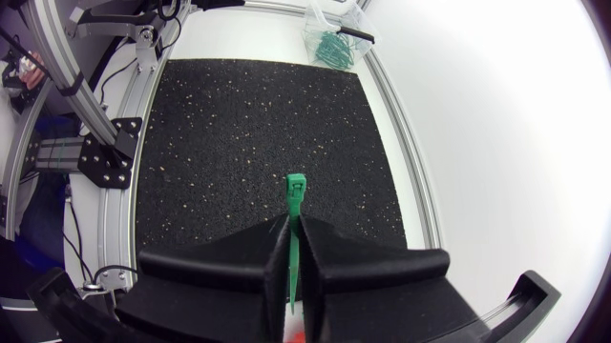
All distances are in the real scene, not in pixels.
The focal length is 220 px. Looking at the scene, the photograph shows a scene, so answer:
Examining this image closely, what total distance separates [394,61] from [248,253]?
782 millimetres

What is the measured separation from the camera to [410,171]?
554 millimetres

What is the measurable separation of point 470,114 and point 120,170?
2.532 ft

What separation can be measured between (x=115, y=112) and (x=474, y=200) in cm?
90.0

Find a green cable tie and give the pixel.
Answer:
(294, 191)

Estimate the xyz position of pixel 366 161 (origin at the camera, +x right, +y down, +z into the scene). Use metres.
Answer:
(0.172, 0.002, 0.515)

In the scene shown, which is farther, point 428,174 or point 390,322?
point 428,174

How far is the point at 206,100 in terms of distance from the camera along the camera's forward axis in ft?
1.521

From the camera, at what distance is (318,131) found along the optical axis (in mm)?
511

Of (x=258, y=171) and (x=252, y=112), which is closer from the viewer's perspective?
(x=258, y=171)

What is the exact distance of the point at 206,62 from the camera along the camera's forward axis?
51.3 cm

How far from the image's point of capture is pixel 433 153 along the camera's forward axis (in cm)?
51.8

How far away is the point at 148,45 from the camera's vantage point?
0.373 m

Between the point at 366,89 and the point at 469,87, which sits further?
the point at 366,89

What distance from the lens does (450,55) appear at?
16.58 inches

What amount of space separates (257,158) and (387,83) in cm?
51.1

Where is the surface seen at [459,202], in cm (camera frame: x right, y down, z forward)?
(41.5, 10.7, 42.9)

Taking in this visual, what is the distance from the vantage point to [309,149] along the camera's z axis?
0.483 m
